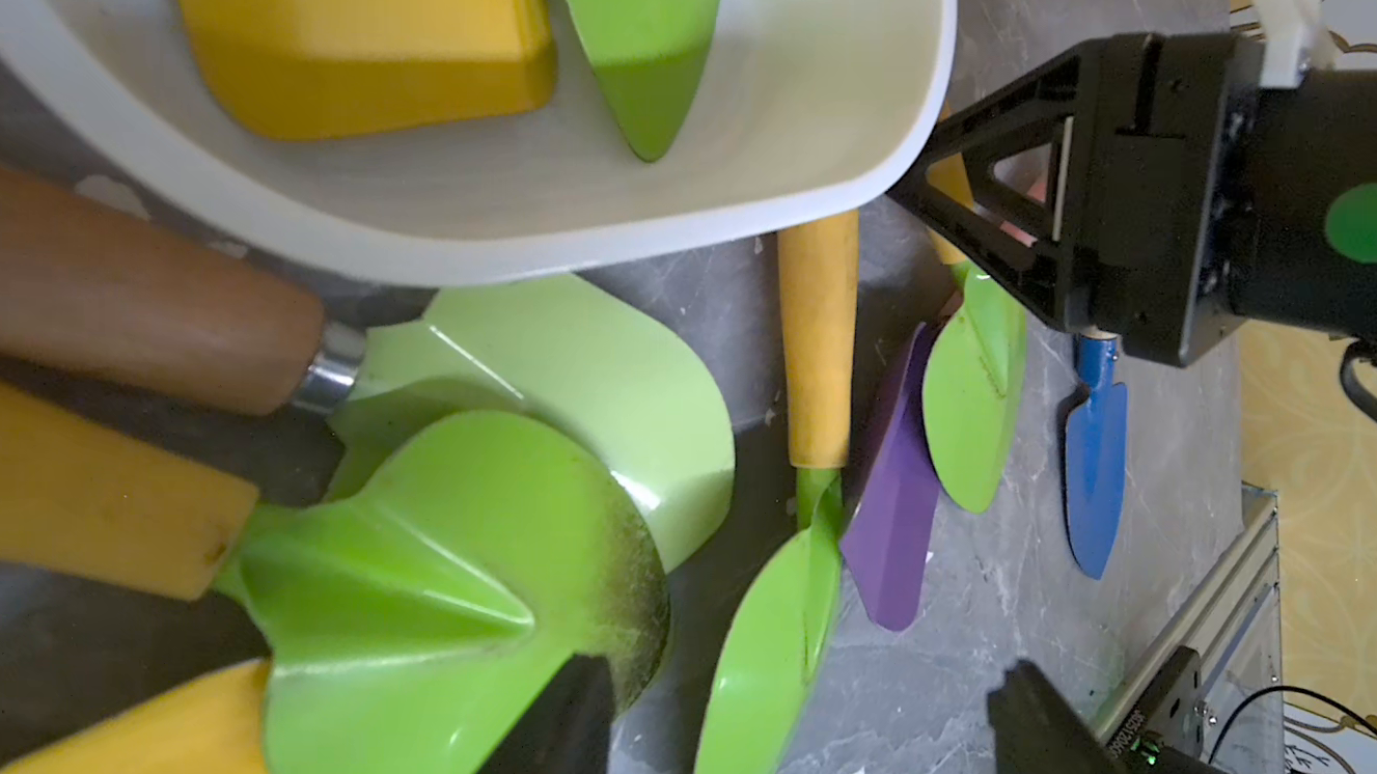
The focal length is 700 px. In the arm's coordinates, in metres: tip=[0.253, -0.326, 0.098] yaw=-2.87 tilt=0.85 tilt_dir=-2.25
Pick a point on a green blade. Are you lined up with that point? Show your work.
Green blade: at (425, 593)
Where the gripper would land if lowered vertically: (559, 556)
Error right in the picture ≈ -0.027 m
Error up in the picture ≈ 0.000 m
Picture right, in the arm's axes = (cos(yaw), sin(yaw)) = (cos(-2.87), sin(-2.87)) = (-0.963, -0.268)
Picture up, in the arm's axes = (-sin(yaw), cos(yaw)) = (0.268, -0.963)
Move = error right × picture right + error up × picture up = -0.027 × (-0.963, -0.268) + 0.000 × (0.268, -0.963) = (0.026, 0.007) m
Goal = tip + move = (0.253, -0.326) + (0.026, 0.007) = (0.279, -0.319) m
Distance to move = √(0.026² + 0.007²) = 0.027 m
Lined up (within 0.02 m)? 0.027 ≥ 0.02, so no
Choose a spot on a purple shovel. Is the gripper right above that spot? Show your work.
Purple shovel: at (882, 546)
Where the gripper would land if lowered vertically: (559, 556)
Error right in the picture ≈ 0.113 m
Error up in the picture ≈ -0.026 m
Picture right, in the arm's axes = (cos(yaw), sin(yaw)) = (cos(-2.87), sin(-2.87)) = (-0.963, -0.268)
Picture up, in the arm's axes = (-sin(yaw), cos(yaw)) = (0.268, -0.963)
Move = error right × picture right + error up × picture up = 0.113 × (-0.963, -0.268) + (-0.026) × (0.268, -0.963) = (-0.116, -0.005) m
Goal = tip + move = (0.253, -0.326) + (-0.116, -0.005) = (0.137, -0.331) m
Distance to move = √((-0.116)² + (-0.005)²) = 0.116 m
Lined up (within 0.02 m)? 0.116 ≥ 0.02, so no
